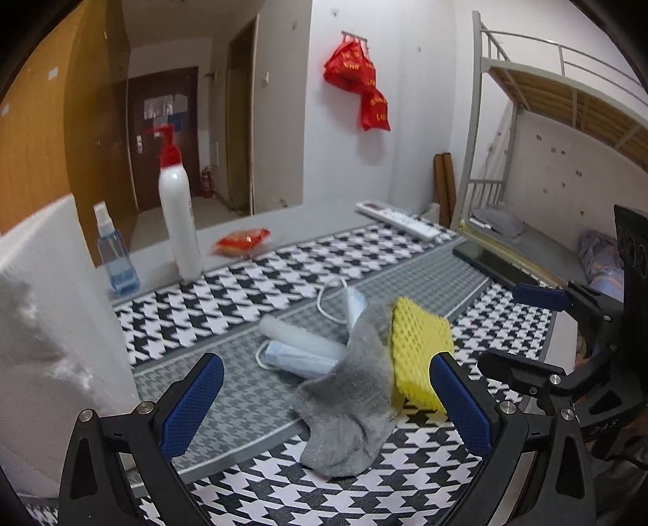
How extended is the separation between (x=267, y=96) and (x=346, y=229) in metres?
1.546

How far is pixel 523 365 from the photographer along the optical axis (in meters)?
0.095

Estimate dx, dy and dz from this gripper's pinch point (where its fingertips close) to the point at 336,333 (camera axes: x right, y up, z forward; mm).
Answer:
(11, -16, 107)

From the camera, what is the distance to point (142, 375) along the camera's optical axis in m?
0.172

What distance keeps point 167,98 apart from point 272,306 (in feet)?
12.433

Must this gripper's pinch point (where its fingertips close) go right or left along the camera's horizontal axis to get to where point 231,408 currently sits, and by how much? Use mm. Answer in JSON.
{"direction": "left", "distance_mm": 72}

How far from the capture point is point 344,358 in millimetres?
142

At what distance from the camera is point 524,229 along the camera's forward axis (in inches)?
55.40

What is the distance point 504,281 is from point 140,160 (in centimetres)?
389.2

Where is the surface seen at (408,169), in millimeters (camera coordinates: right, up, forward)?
(666, 898, 1783)

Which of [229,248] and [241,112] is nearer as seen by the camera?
[229,248]

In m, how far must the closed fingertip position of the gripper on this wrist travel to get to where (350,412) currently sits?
0.056

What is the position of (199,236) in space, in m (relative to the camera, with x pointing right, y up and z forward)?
(-0.225, 0.080, 0.401)

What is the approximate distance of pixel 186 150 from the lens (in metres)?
2.792

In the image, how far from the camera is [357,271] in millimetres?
329

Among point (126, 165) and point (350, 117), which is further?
point (126, 165)

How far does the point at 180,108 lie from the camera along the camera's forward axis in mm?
2381

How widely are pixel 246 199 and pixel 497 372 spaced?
9.554ft

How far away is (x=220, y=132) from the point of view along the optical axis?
2331 millimetres

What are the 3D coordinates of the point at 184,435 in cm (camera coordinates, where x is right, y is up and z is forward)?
(-5.0, -5.4, 6.4)

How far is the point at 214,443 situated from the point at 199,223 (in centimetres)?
267.1

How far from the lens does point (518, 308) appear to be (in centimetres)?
27.4

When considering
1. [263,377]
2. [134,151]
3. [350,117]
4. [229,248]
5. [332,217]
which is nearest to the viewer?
[263,377]

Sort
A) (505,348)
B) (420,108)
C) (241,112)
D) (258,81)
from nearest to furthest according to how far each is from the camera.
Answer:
1. (505,348)
2. (258,81)
3. (420,108)
4. (241,112)

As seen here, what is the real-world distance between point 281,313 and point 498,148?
2.370 meters

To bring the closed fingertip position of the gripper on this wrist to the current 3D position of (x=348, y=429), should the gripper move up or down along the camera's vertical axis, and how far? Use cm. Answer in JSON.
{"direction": "down", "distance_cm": 6.1}

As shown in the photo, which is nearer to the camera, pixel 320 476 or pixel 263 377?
pixel 320 476
